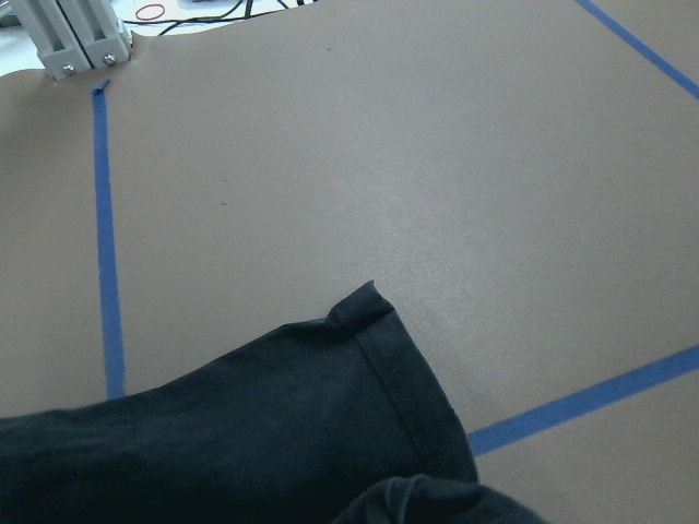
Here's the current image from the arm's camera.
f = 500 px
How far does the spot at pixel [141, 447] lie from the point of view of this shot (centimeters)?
Roughly 21.6 cm.
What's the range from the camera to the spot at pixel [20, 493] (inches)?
Roughly 8.3 in.
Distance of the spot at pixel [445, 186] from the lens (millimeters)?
Roughly 312 mm.
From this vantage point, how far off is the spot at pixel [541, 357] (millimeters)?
Roughly 241 mm.
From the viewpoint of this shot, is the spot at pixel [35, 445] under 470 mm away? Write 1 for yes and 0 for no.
1
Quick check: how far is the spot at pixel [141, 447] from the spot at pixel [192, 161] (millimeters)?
Roughly 197 mm.
